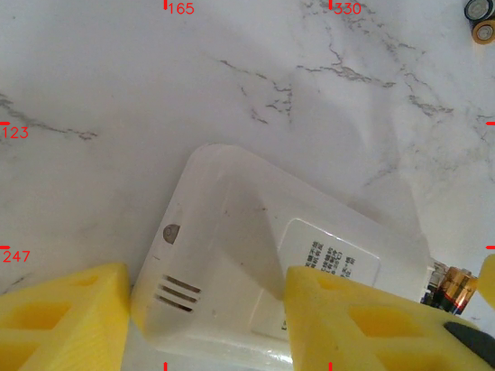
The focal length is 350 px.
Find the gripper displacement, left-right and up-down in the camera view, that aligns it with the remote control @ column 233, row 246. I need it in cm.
0.6 cm right, 1.4 cm up
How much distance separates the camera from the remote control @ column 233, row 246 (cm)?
8.8 cm
